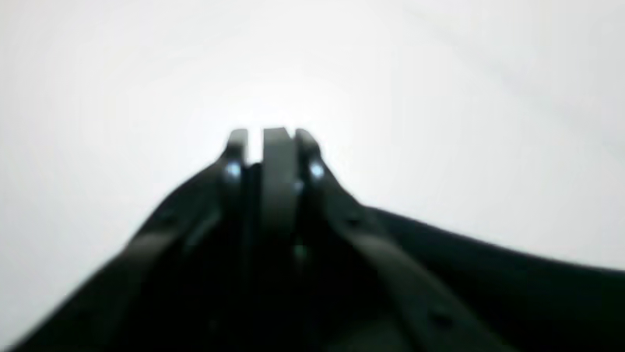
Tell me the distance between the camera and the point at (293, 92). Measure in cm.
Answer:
28 centimetres
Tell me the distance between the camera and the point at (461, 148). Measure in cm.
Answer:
27 centimetres
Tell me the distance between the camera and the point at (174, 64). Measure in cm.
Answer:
28 centimetres
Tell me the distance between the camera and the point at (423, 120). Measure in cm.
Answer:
28 centimetres
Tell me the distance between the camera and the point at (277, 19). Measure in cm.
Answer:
31 centimetres
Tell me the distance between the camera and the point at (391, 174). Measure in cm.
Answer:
26 centimetres
